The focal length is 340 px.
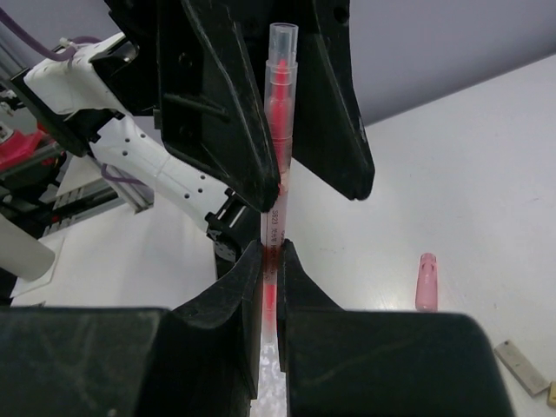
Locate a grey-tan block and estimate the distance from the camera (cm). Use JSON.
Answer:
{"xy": [519, 355], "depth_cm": 37.1}

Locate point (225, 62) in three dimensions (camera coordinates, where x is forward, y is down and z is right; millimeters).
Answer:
(114, -48, -20)

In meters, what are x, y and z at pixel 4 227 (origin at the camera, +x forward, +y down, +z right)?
(0.674, 0.042, -0.561)

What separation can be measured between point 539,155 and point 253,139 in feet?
1.996

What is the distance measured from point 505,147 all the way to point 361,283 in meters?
0.347

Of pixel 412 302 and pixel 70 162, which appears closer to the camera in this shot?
pixel 412 302

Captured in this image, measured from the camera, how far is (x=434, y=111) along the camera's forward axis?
2.263ft

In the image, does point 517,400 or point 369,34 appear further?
point 369,34

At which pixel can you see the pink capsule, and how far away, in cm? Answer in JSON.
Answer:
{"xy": [426, 281], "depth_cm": 45.7}

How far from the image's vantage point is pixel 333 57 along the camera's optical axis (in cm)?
13.1

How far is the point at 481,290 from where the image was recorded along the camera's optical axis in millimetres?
438

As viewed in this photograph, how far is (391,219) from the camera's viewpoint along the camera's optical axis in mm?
553

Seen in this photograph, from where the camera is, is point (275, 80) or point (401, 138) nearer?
point (275, 80)

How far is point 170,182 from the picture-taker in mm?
457

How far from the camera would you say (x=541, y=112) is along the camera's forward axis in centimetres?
59.9

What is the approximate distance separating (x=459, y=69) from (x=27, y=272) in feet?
3.357

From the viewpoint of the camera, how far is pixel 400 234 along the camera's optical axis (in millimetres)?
530

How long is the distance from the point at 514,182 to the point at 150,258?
653 mm

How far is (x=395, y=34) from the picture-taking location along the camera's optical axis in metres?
0.652

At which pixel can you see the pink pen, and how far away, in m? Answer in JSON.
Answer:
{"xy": [279, 105], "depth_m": 0.107}
